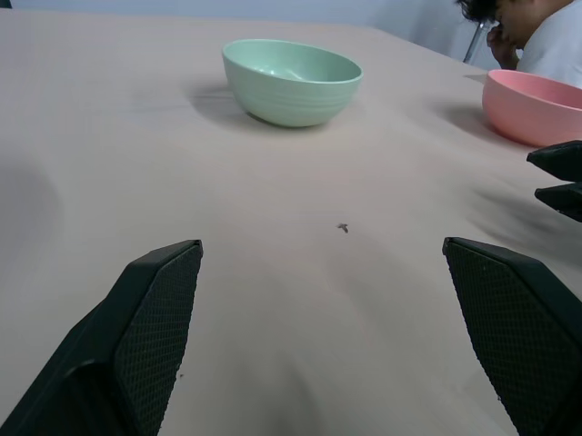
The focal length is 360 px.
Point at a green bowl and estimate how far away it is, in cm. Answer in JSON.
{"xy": [289, 84], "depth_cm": 29.0}
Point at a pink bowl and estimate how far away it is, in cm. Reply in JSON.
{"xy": [534, 109], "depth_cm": 36.8}
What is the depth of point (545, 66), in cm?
76.4
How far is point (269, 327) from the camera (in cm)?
16.7
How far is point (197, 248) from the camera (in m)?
0.100
